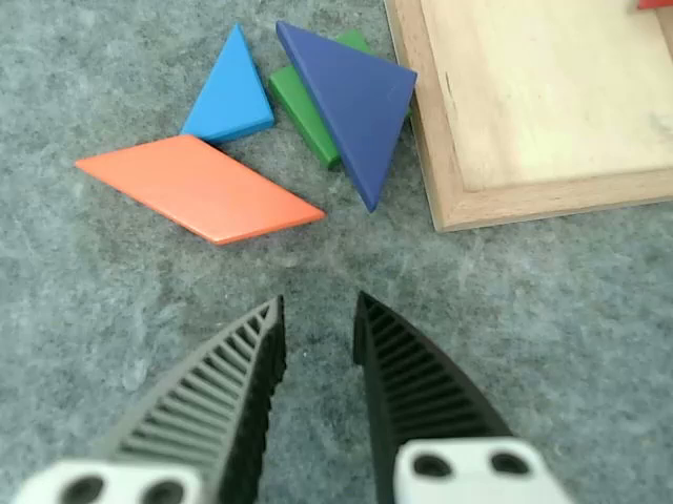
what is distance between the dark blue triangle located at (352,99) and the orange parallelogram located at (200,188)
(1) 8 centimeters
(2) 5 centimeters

2

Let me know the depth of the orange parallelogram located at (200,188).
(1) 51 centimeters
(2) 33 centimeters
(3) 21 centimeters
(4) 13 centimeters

4

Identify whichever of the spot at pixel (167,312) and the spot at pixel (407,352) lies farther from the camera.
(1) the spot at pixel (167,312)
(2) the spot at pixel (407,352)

1

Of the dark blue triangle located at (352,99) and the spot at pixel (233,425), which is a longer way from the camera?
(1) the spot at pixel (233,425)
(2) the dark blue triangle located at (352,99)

2

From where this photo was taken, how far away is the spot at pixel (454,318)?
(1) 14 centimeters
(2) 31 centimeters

1

